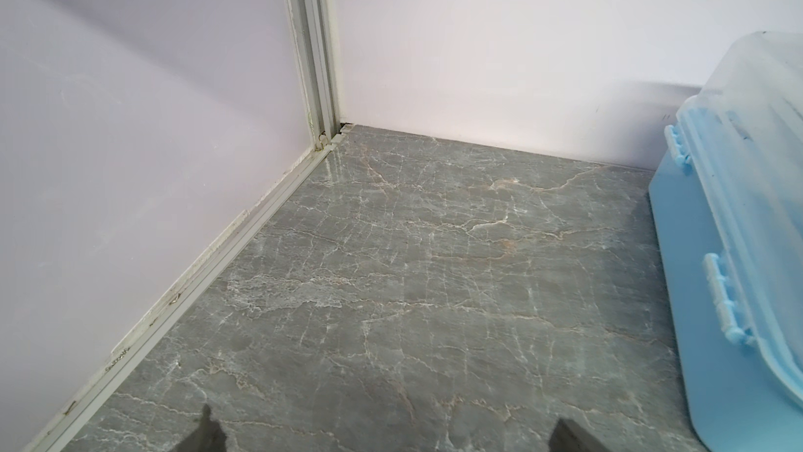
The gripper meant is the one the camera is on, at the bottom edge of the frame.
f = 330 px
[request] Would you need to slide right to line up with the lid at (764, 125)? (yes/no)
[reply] yes
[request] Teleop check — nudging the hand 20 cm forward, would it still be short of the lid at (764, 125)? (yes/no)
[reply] no
